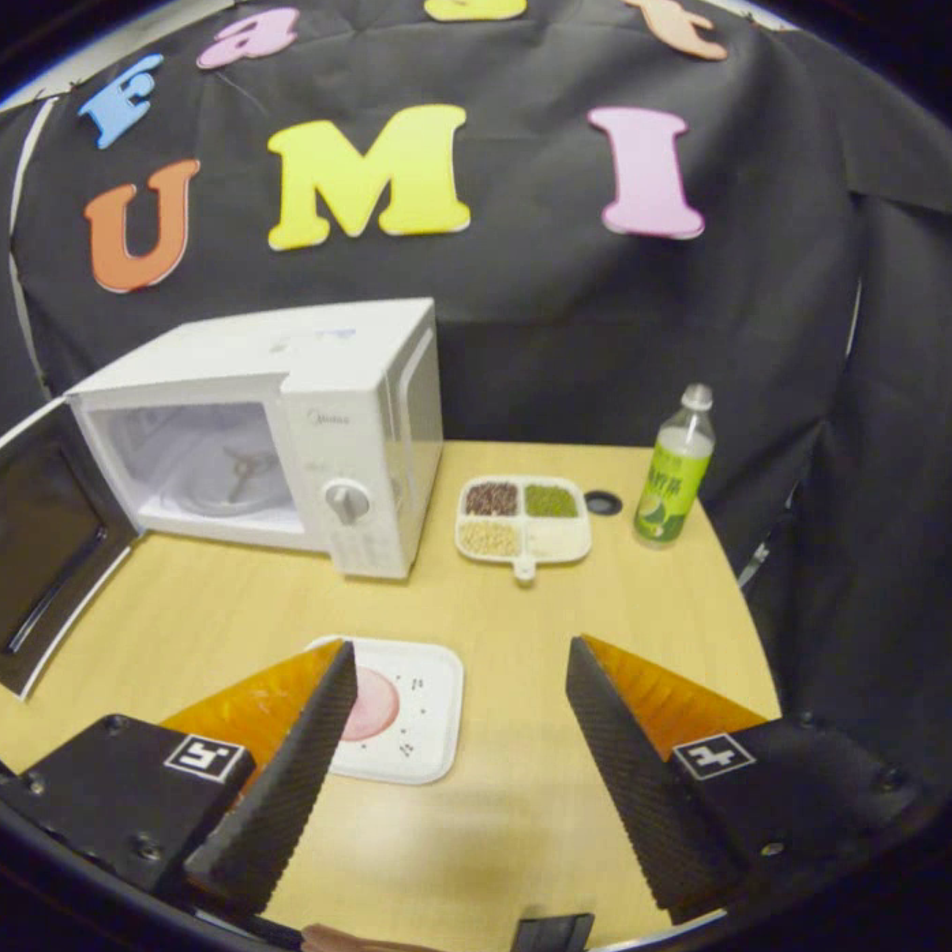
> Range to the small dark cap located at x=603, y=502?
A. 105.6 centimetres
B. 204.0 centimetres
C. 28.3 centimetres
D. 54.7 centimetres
D.
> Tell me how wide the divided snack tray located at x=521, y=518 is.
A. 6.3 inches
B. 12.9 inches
A.
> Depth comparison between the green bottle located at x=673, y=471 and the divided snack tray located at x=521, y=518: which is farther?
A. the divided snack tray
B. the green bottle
A.
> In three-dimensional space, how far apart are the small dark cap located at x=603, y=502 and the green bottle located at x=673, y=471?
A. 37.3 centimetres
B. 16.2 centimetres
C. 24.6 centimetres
B.
